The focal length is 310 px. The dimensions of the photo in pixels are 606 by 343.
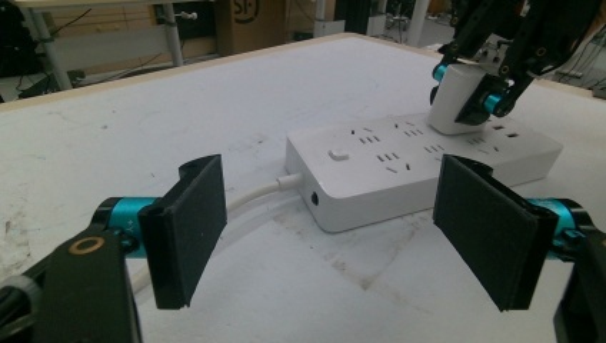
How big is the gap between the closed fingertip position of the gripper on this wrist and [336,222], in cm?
8.3

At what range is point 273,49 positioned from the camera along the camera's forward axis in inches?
21.61

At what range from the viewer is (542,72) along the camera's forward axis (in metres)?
0.203

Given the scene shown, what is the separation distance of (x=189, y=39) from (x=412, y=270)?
8.793ft

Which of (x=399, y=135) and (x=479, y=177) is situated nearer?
(x=479, y=177)

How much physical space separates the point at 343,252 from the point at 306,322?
0.162 feet

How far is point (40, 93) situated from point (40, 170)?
1952 mm

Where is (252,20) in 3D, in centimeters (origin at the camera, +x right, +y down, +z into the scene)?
(-40.1, -118.6, 242.9)

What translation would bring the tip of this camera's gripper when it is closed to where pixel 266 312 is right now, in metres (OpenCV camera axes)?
(-0.028, 0.063, 0.041)

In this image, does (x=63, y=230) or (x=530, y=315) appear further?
(x=63, y=230)

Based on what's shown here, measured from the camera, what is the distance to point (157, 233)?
7.0 cm

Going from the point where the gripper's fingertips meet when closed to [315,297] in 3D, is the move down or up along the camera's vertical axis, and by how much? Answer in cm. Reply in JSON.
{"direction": "down", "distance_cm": 5.9}

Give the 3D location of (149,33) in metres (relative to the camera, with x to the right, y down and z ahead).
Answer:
(-0.819, -0.734, 1.638)

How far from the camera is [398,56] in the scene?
0.549 meters

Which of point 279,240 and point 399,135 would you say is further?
point 399,135

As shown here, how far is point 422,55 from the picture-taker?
1.853ft

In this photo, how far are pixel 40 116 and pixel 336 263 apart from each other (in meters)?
0.323

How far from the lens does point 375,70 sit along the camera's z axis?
471 mm

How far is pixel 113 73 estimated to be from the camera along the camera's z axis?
2105 millimetres

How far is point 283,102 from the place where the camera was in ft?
1.177

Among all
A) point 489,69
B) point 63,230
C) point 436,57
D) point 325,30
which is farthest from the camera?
point 325,30

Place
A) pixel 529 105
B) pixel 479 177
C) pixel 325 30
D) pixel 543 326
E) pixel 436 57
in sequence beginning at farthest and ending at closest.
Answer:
1. pixel 325 30
2. pixel 436 57
3. pixel 529 105
4. pixel 543 326
5. pixel 479 177

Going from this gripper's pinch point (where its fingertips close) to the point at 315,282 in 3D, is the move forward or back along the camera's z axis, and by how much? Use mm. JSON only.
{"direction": "forward", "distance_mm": 56}

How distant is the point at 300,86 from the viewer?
1.323ft

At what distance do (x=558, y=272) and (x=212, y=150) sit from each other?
25.9 cm

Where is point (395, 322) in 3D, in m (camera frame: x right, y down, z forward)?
(0.046, 0.075, 0.153)
